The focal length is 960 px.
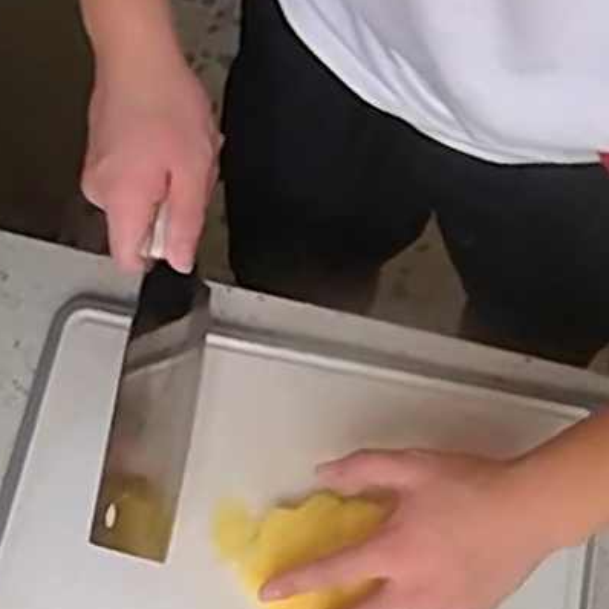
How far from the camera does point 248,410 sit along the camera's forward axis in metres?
0.63

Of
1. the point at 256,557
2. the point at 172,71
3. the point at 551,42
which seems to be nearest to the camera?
the point at 551,42

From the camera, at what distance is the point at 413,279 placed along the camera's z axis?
1.49 meters

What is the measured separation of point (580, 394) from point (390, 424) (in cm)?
12.5

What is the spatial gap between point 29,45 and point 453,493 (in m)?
0.82

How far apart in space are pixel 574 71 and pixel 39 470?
40.4cm

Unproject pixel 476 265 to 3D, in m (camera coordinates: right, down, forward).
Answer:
(0.152, -0.033, 0.852)

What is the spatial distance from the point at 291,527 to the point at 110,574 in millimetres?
119

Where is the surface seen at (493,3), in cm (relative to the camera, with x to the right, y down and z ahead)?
(7.5, -11.9, 39.4)

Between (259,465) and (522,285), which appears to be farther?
(522,285)

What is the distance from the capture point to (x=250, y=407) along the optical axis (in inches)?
24.68

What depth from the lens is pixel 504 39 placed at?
0.41 metres

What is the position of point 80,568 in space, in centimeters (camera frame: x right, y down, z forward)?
(-14.1, 16.6, 58.7)

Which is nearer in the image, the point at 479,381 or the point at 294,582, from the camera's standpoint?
the point at 294,582

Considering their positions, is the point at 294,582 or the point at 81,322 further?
the point at 81,322

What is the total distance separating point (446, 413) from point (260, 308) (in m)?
0.15

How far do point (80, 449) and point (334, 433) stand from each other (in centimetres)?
16.8

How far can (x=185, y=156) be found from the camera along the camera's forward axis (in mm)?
537

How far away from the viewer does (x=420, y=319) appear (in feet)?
4.86

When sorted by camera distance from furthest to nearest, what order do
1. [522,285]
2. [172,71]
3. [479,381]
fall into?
[522,285] → [479,381] → [172,71]

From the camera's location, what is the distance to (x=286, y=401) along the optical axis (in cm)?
63.2

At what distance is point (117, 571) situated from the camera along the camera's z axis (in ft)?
1.94

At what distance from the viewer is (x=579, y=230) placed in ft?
2.71
